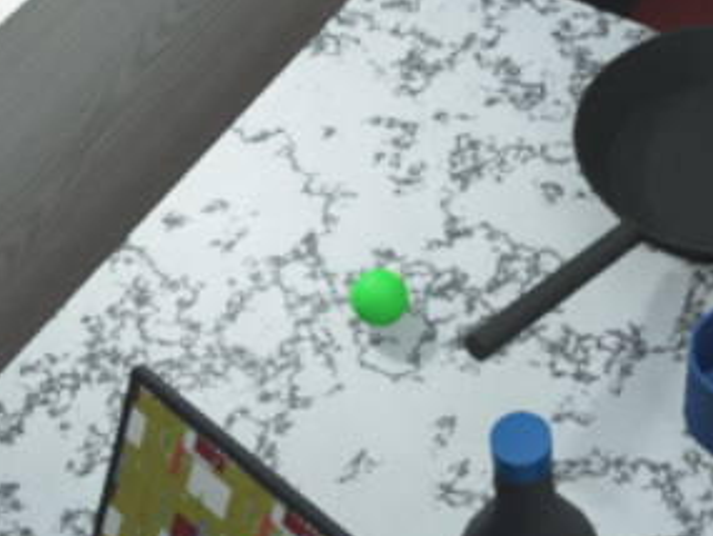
the ball at (379, 296) camera depth (cm) = 112.9
the surface at (278, 437) camera depth (cm) = 111.2
the surface at (316, 191) camera depth (cm) = 125.2
the surface at (78, 489) camera depth (cm) = 110.5
